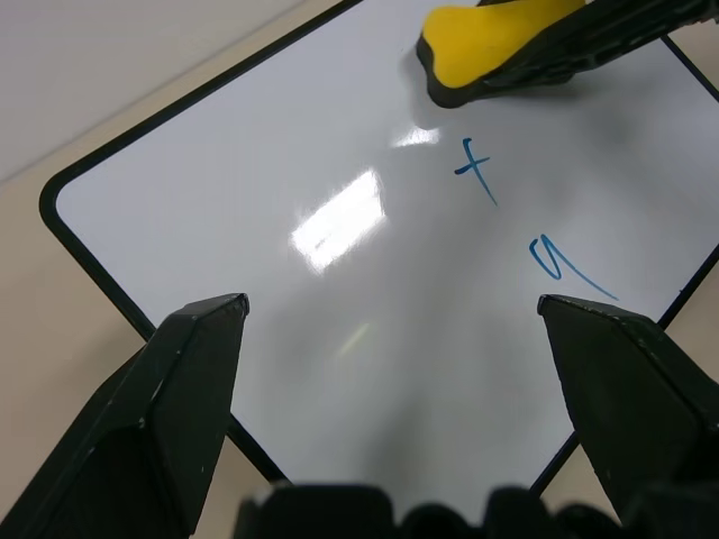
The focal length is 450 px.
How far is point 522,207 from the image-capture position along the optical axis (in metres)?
0.188

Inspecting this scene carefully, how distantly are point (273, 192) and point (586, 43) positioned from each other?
0.123 metres

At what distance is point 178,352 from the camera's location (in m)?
0.068

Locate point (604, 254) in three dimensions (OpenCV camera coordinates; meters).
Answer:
(0.107, -0.008, 0.190)

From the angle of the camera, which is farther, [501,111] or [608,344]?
[501,111]

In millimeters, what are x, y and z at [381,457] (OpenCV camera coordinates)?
(8, 64, 152)

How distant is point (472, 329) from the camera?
0.170m

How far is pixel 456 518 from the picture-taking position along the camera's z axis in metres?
0.062

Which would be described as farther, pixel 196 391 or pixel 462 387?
pixel 462 387

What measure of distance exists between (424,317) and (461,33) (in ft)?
0.368

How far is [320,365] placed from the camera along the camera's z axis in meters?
0.155

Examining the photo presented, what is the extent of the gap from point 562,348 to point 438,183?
0.333ft

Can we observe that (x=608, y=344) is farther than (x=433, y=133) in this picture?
No

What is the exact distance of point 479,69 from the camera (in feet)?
0.565

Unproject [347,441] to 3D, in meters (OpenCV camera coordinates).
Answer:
(-0.004, 0.058, 0.151)

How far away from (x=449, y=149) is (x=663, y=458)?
0.145m

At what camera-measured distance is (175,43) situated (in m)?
0.189

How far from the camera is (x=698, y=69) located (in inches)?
8.80

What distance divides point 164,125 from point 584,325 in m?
0.161

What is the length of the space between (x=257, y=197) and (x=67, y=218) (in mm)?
67

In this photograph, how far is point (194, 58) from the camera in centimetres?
18.4
